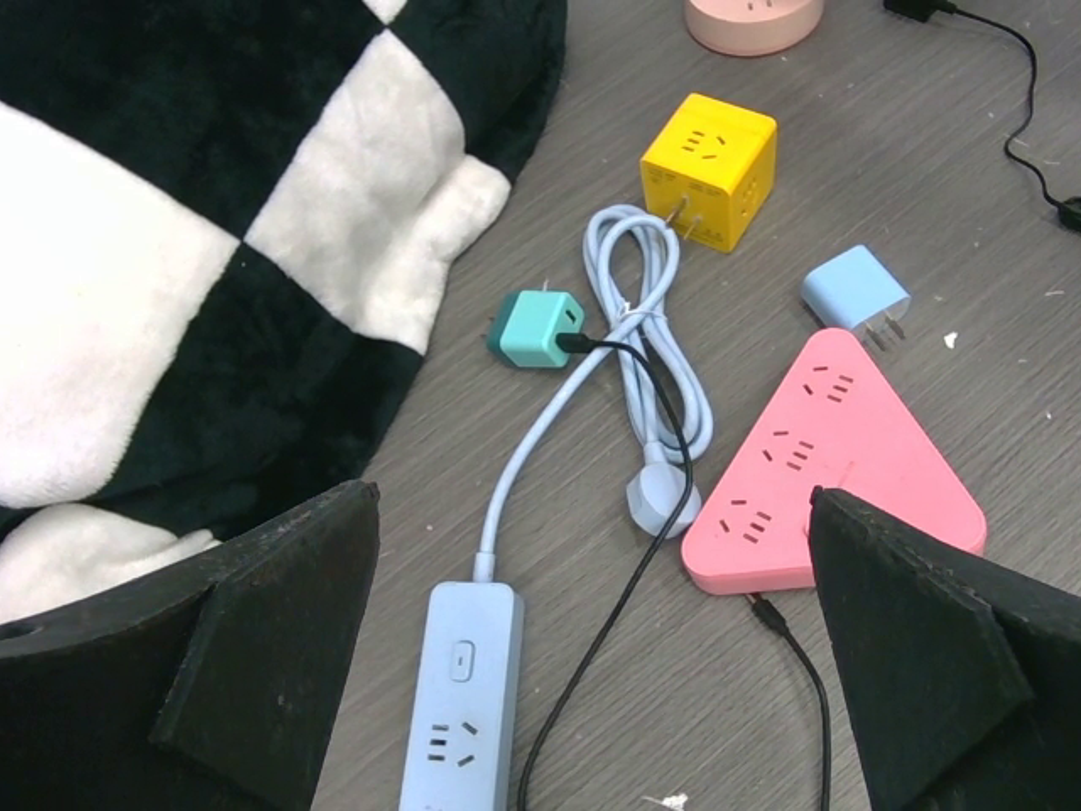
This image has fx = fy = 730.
Would pushing the teal charger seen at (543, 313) toward the yellow cube socket send it rightward in this image?
A: no
B: yes
Answer:
B
If the image were flipped so that left becomes right, which side of the teal charger would the pink power strip be on, left or right?
A: right
B: left
Answer:
B
The yellow cube socket would vanish from the frame earliest under a pan in which direction, left or right?
A: left
B: right
Answer:
A
If a horizontal line sweeps up the photo from its bottom edge, which would it touch first, the yellow cube socket or the pink power strip?
A: the pink power strip
B: the yellow cube socket
Answer:
A
If objects were handed over in order from the top of the image to the bottom, which of the pink power strip or the yellow cube socket would be handed over first?
A: the pink power strip
B: the yellow cube socket
Answer:
B
